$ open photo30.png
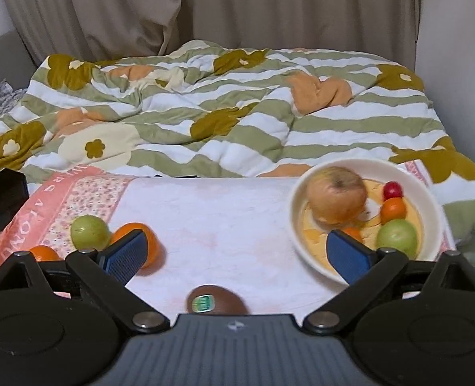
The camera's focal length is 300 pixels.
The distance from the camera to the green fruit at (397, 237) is 286 millimetres.
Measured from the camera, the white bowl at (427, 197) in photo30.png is 336 millimetres away.
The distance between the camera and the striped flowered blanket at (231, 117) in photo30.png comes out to 839 millimetres.
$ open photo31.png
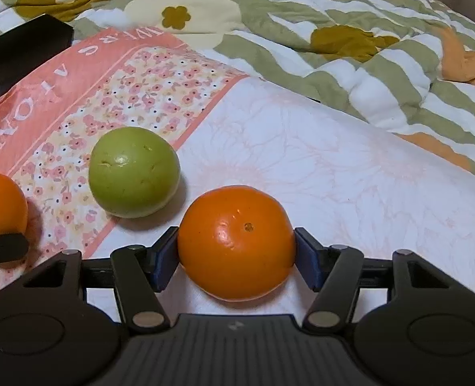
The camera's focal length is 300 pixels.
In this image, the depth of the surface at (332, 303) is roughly 67 millimetres.
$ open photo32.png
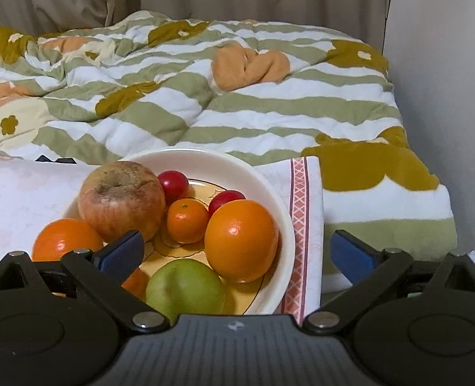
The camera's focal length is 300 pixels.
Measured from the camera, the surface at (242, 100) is 710 millimetres away.
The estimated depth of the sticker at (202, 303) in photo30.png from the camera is 275 millimetres.
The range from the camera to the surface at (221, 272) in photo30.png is 342 millimetres.
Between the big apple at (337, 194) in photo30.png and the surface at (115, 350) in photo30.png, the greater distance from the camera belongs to the big apple at (337, 194) in photo30.png.
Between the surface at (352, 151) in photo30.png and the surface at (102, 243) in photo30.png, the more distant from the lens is the surface at (352, 151) in photo30.png.
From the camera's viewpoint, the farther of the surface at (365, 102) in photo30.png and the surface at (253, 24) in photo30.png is the surface at (253, 24) in photo30.png.
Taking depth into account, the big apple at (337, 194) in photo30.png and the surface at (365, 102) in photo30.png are 671 millimetres apart.
